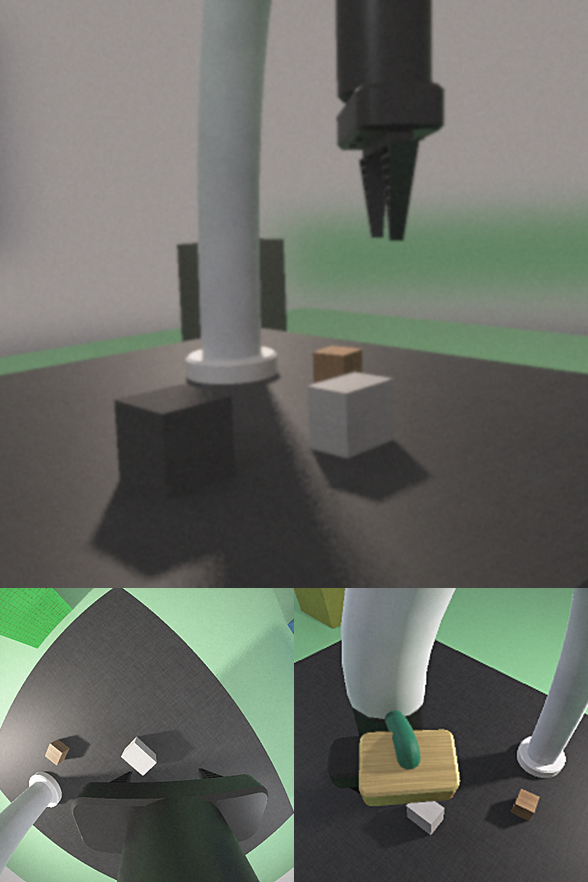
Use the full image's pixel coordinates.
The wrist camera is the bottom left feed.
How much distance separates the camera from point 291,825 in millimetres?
1300

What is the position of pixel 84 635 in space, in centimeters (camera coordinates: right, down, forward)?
(-12.6, -19.3, 26.2)

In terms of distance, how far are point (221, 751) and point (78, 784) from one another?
315 millimetres

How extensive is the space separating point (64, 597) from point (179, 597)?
2.976ft

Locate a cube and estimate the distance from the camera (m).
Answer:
[56, 752], 0.280 m

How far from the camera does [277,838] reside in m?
1.343

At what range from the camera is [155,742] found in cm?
30.5

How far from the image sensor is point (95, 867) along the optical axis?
404mm

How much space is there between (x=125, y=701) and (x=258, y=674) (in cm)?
116.4

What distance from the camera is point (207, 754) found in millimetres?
308

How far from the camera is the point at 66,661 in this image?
274 mm

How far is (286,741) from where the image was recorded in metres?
1.058

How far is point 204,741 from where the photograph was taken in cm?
30.2

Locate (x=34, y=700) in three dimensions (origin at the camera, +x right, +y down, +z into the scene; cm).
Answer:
(-24.8, -7.3, 29.1)

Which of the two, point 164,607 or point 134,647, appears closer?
point 134,647

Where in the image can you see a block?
[139, 756]

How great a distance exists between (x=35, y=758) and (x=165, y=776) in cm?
30.1

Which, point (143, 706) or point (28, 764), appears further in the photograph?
point (28, 764)
